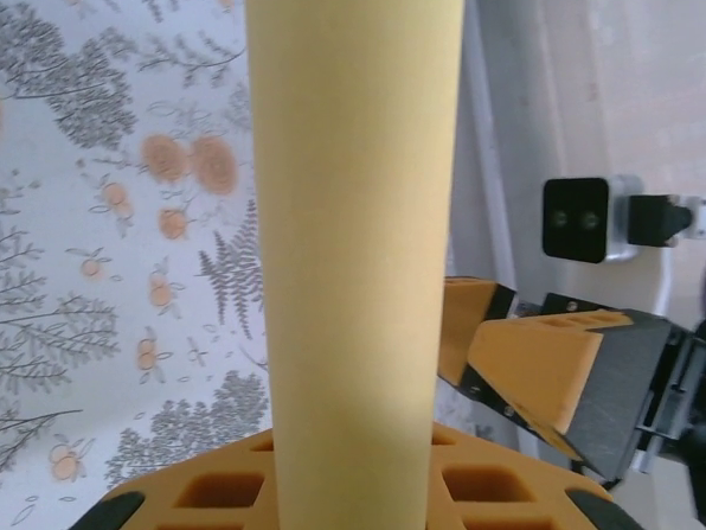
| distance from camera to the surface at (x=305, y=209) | 1.8 inches. |
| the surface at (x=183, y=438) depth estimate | 10.4 inches. |
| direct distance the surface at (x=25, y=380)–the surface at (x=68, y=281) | 1.9 inches. |
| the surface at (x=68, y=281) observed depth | 8.7 inches. |
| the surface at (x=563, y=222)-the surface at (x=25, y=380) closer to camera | The surface at (x=25, y=380). |
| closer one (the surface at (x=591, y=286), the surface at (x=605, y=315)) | The surface at (x=605, y=315). |
